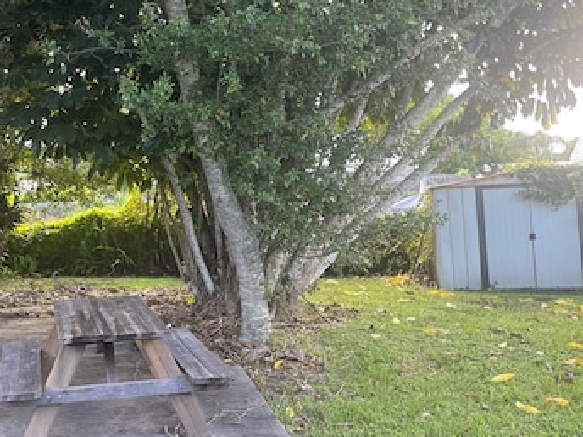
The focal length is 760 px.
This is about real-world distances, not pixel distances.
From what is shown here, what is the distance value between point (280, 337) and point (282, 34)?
318 cm

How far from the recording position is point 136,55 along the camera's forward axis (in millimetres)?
6422

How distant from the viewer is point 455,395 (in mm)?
5633

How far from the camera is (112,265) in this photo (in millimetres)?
14296

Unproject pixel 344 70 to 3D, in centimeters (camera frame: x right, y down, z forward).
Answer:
(42, -118, 611)

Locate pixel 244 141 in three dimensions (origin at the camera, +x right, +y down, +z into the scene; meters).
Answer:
(-0.38, -0.63, 6.21)

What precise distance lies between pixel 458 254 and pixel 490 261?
1.47ft

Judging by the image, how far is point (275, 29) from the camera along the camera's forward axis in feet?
17.5

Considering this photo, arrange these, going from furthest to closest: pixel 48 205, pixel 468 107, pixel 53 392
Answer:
1. pixel 48 205
2. pixel 468 107
3. pixel 53 392

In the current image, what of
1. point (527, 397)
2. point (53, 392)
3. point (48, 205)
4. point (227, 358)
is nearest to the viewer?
point (53, 392)

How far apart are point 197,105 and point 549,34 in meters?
4.40

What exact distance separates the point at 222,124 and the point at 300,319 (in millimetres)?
3173

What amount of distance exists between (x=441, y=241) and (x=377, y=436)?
23.1 ft

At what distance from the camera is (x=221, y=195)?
667 cm

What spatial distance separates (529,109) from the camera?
9.03m

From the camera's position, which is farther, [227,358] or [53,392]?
[227,358]

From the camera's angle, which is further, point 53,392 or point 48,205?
point 48,205

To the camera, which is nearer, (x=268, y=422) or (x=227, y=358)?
(x=268, y=422)

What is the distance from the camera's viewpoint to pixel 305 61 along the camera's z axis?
19.5 feet

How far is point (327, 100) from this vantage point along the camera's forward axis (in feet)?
22.4

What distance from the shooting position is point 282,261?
763 centimetres

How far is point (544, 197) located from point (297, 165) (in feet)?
19.6

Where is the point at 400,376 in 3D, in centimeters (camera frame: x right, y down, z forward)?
(82, 121, 613)
